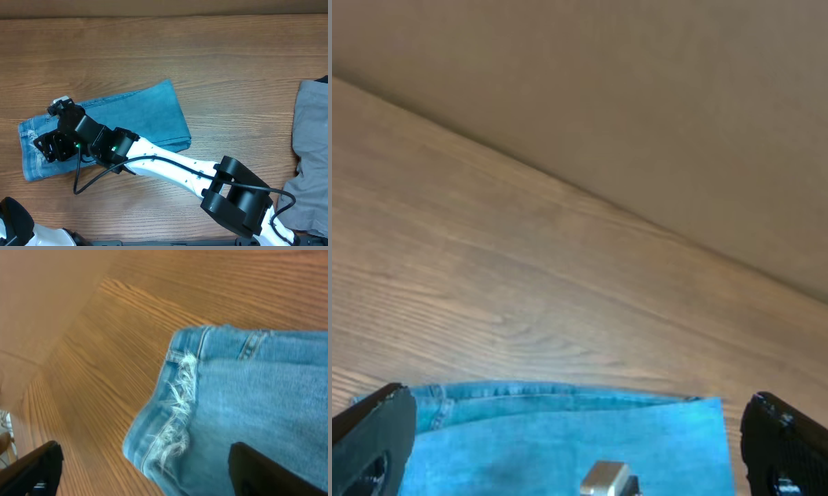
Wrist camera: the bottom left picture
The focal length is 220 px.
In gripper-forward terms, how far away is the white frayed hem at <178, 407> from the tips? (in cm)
approx. 13.1 cm
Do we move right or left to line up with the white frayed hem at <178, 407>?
right
